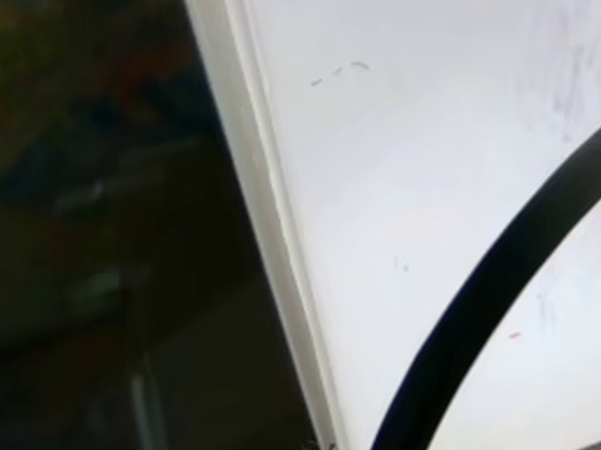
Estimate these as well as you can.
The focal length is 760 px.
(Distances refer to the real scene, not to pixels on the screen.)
point-to-point distance point <590, 49>–point <390, 305>: 25.0 centimeters
range offset point <249, 444> behind point <590, 49>: 56.9 centimeters
point <372, 205> observed depth: 53.6 centimeters
point <390, 305> camera depth: 62.3 centimeters
sensor-to-point <61, 374> distance: 119.9 centimeters
nearer item, point <70, 138> vs point <469, 142>: Point <469, 142>
